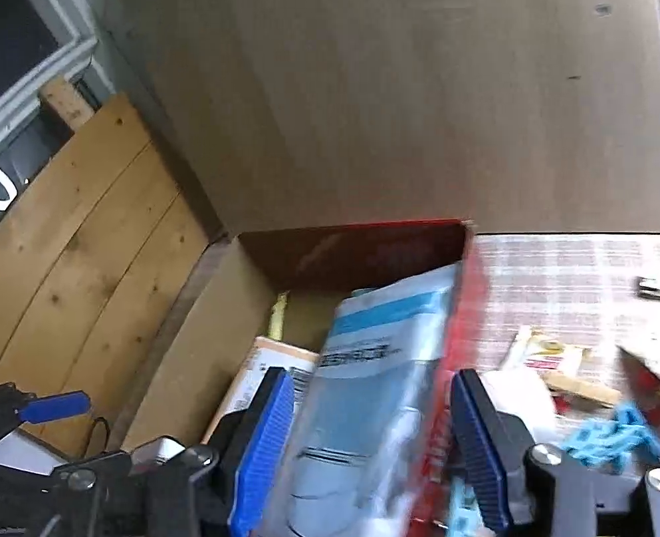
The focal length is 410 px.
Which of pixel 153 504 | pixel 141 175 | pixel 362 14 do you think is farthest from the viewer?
pixel 141 175

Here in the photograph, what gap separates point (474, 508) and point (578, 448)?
8.1 centimetres

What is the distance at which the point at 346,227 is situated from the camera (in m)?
0.350

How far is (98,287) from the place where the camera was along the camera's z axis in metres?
0.478

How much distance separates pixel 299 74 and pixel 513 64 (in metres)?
0.201

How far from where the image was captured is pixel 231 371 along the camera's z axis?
1.357ft

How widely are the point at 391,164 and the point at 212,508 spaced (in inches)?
14.40

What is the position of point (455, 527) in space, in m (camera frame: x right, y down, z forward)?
(0.076, 0.167, 0.216)

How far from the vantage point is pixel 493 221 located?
0.377m

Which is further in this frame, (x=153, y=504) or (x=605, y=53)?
(x=605, y=53)

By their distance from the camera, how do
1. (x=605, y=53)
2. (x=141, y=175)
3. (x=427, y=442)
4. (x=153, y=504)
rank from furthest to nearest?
(x=141, y=175) > (x=605, y=53) > (x=427, y=442) > (x=153, y=504)

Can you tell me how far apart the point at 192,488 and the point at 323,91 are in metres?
0.371

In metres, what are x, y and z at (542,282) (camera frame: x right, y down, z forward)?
(0.187, 0.012, 0.328)

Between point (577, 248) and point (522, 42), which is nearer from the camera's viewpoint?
point (522, 42)

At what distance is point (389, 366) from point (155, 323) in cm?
41.0

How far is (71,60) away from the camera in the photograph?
1.447ft

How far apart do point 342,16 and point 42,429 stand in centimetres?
55.9

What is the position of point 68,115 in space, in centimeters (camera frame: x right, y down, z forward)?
(-36.1, -20.4, 44.5)

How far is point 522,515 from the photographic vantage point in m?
0.059

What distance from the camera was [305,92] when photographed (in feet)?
1.248

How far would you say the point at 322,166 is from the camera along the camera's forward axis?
17.01 inches

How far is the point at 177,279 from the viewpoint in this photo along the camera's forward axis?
583 mm

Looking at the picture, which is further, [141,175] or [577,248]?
[141,175]
